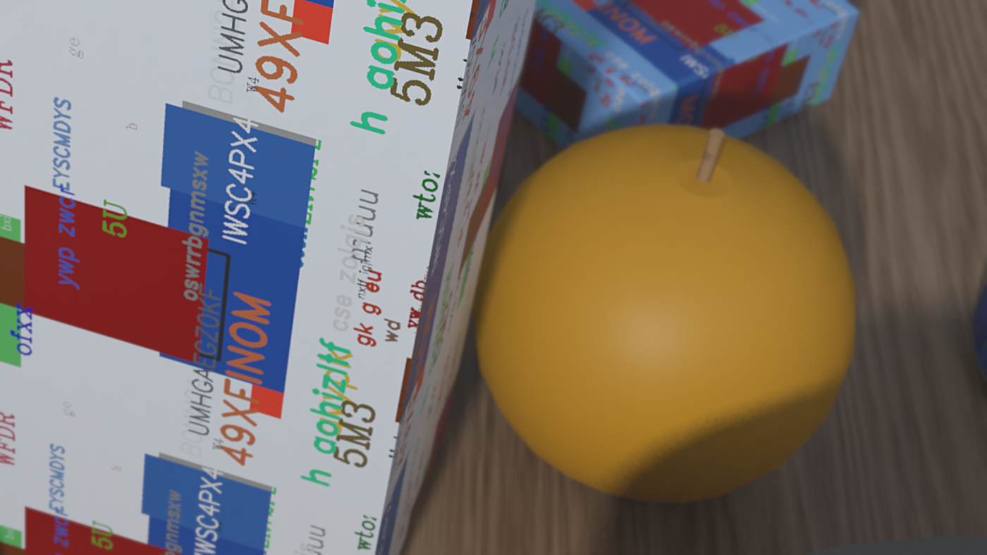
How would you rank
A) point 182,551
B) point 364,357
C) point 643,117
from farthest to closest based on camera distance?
point 643,117 > point 182,551 > point 364,357

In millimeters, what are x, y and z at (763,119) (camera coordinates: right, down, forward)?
(63, -37, 460)

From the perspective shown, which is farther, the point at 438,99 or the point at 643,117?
the point at 643,117

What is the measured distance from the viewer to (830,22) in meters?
0.453

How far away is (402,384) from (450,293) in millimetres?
28

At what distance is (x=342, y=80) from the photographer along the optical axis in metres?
0.251

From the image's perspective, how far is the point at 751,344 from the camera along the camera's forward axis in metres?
0.330

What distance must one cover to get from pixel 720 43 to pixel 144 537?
18.6 cm

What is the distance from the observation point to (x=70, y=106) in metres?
0.265

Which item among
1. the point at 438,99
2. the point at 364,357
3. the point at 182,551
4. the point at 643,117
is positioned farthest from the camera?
the point at 643,117

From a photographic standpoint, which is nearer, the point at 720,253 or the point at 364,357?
the point at 364,357

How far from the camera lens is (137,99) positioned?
261 millimetres

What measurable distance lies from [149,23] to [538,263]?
0.343ft

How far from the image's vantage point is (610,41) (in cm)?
43.3

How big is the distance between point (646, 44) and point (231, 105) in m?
0.191

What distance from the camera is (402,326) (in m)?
0.276

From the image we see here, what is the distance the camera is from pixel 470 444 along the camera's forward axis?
1.230 ft

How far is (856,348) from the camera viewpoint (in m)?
0.412

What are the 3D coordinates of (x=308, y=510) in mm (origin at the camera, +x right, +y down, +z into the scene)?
(-29, 36, 306)

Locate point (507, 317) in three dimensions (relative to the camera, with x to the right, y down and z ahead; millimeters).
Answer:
(3, 7, 343)

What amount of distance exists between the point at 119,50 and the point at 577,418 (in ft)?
0.380

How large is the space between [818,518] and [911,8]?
0.611ft

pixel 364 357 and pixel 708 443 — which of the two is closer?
pixel 364 357
